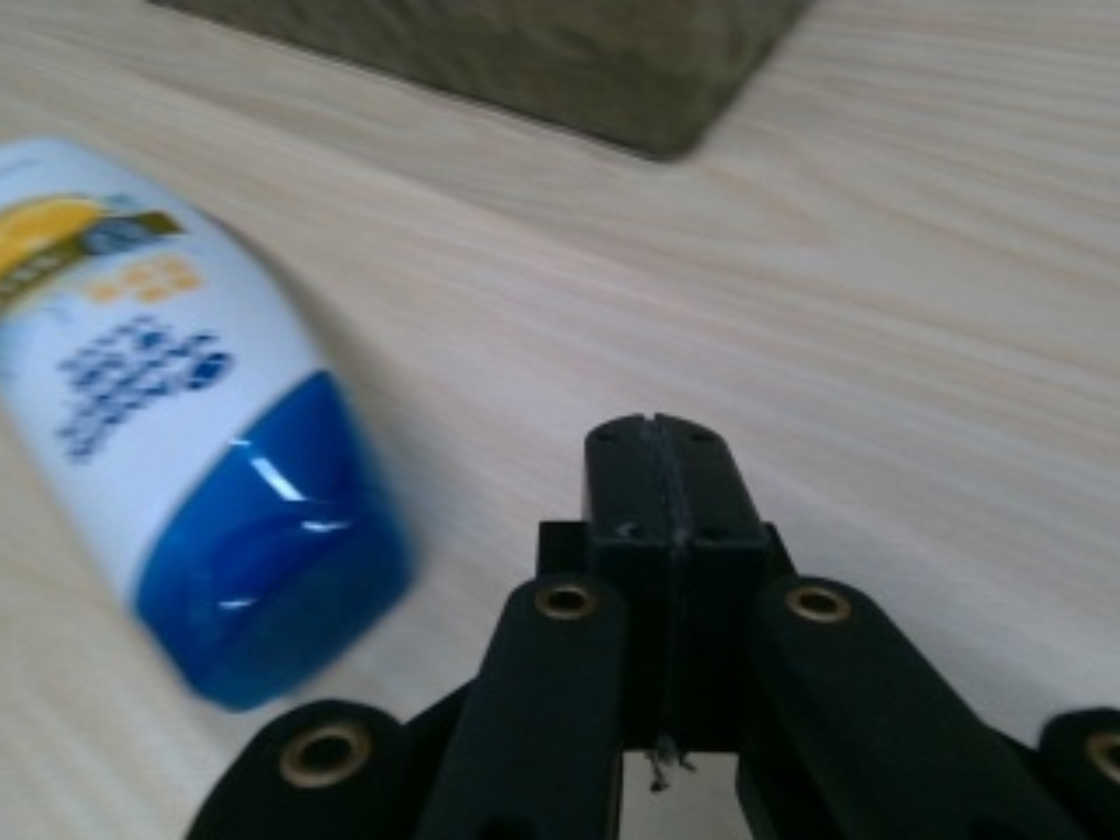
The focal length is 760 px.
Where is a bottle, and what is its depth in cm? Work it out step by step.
Position in the image: (169, 393)
Edge pixels: (47, 472), (295, 322)
Apparent size = sqrt((295 - 47)^2 + (472 - 322)^2) = 290 px
Real size ≈ 5.4 cm
Depth = focal length * real size / apparent size = 760 * 5.4 / 290 = 14.2 cm
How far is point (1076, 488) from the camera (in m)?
0.133
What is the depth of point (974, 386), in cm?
14.7
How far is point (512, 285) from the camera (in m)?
0.185
